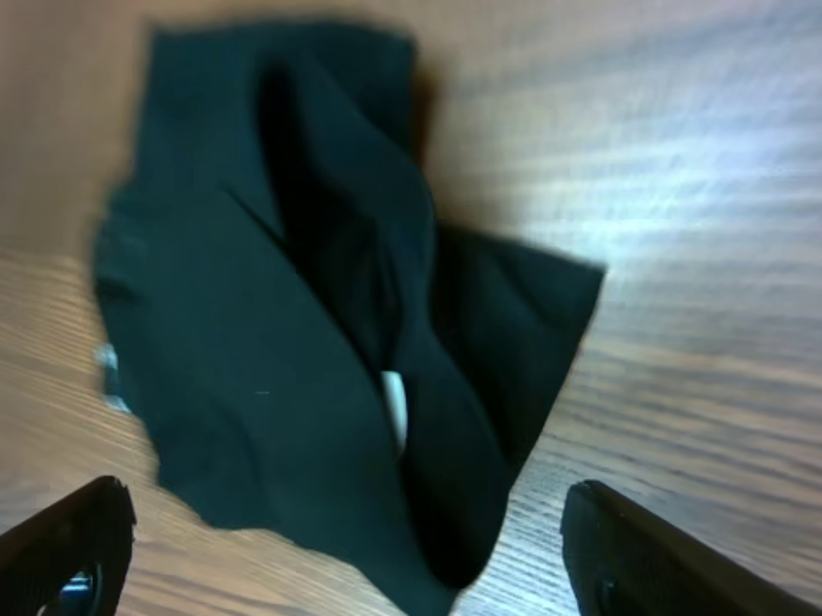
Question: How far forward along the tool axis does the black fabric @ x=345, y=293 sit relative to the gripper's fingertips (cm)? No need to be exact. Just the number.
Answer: 12

